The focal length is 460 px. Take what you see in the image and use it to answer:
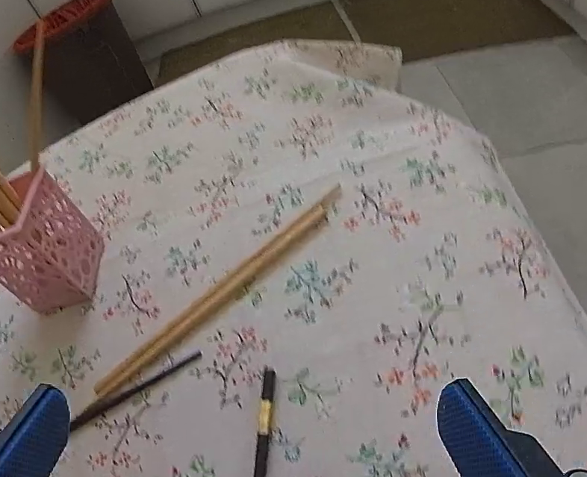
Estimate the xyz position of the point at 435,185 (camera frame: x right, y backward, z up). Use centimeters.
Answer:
(10.7, -33.4, 4.0)

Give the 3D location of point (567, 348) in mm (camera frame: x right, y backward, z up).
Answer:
(164, -234, -62)

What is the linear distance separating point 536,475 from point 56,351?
0.363 metres

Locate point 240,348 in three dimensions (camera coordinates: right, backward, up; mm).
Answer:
(-35, -297, -72)

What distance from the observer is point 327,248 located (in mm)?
326

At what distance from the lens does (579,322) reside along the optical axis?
250mm

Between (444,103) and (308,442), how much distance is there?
697 millimetres

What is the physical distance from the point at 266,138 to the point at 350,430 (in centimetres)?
27.4

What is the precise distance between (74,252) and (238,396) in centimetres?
18.8

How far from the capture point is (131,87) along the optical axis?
99.7cm

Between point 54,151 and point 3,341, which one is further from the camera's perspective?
point 54,151

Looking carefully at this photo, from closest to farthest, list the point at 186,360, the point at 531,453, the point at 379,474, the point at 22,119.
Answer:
the point at 531,453
the point at 379,474
the point at 186,360
the point at 22,119

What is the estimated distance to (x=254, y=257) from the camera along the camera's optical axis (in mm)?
334

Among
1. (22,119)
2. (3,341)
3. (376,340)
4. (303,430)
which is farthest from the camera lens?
(22,119)

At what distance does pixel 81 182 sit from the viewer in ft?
1.510

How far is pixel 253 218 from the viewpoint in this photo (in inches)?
14.33

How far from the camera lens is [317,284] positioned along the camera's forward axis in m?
0.311

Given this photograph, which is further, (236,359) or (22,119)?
(22,119)

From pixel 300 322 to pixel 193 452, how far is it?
0.358 feet

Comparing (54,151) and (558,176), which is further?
(558,176)

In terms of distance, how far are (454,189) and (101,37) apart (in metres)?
0.849

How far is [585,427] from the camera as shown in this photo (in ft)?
0.669

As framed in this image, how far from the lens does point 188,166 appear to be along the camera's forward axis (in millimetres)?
424
